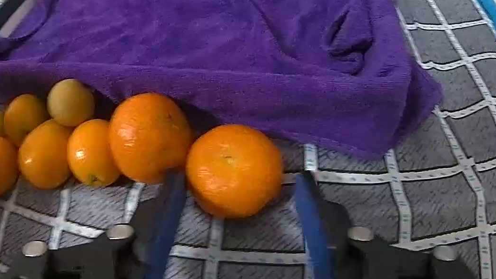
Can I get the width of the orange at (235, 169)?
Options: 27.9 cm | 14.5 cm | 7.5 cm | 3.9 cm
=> 3.9 cm
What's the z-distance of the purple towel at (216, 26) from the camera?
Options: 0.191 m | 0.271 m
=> 0.191 m
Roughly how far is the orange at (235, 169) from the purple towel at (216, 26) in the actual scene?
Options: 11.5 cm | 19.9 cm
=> 11.5 cm
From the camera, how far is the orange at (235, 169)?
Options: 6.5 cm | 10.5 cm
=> 10.5 cm
